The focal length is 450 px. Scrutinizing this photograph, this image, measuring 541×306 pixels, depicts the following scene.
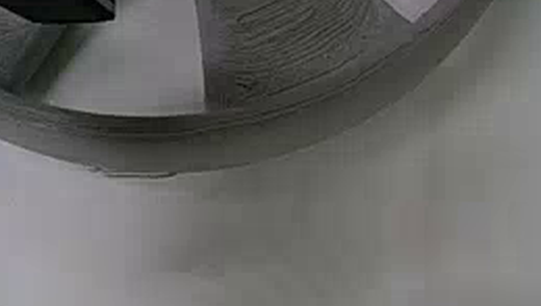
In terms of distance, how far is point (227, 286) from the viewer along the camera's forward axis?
19.0cm

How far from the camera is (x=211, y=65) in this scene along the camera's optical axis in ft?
0.666

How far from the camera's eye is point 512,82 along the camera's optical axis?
0.655 feet

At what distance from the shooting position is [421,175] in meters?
0.193

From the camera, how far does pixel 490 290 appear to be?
179 millimetres

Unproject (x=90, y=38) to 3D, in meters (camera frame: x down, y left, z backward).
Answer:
(-0.050, 0.078, -0.215)

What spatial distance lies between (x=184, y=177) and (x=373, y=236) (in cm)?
8.6

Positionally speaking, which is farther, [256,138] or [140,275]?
[140,275]

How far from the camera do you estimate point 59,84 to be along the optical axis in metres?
0.211

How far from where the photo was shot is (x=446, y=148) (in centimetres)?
19.5

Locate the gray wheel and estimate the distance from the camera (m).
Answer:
(288, 42), 0.199 m

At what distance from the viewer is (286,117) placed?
154 millimetres

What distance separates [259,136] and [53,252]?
0.108 meters

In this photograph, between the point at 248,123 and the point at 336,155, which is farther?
the point at 336,155

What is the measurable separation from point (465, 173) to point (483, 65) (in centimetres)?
5.3

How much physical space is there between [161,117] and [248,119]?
2.8 cm

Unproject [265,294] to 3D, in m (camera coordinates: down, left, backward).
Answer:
(0.060, 0.002, -0.188)
